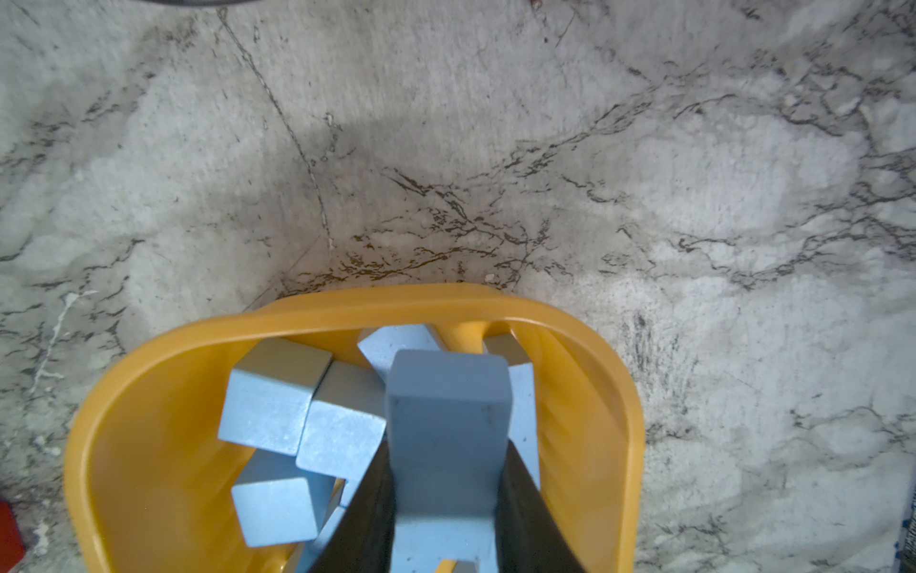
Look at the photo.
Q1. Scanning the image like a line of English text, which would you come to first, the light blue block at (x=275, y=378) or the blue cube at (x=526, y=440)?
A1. the light blue block

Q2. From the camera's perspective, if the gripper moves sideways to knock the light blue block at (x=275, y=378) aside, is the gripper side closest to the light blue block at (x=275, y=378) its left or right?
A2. left

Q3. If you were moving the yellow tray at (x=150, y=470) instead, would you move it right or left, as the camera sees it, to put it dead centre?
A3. right

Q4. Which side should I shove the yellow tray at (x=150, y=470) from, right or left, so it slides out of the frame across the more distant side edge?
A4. left

